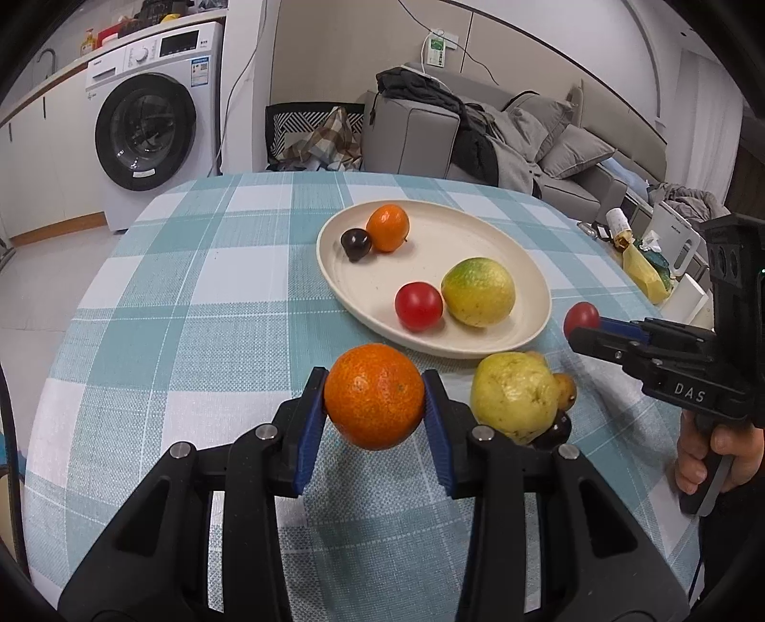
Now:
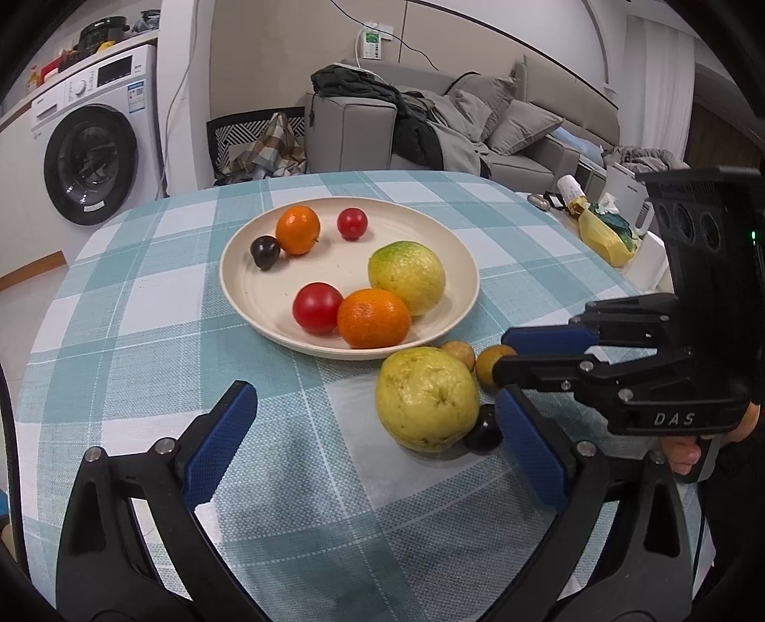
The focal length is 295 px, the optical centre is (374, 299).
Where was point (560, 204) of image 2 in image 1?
[606, 235]
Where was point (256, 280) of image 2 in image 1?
[345, 270]
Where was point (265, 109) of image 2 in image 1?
[325, 101]
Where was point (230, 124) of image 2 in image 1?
[289, 111]
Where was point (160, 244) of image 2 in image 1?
[234, 218]
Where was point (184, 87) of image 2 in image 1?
[250, 68]
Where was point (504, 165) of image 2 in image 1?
[555, 189]
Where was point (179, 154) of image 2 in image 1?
[238, 134]
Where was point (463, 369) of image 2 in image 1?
[550, 374]
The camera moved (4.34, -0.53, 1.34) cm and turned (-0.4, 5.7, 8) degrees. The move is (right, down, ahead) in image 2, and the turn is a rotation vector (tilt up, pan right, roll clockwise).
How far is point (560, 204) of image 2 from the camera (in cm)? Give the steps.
In image 1: (606, 235)
Lens distortion: too large to triangulate
Depth by eye ≈ 73.9 cm
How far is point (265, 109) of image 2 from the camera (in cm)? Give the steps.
In image 1: (325, 101)
Lens distortion: too large to triangulate
Depth by eye ≈ 124.0 cm
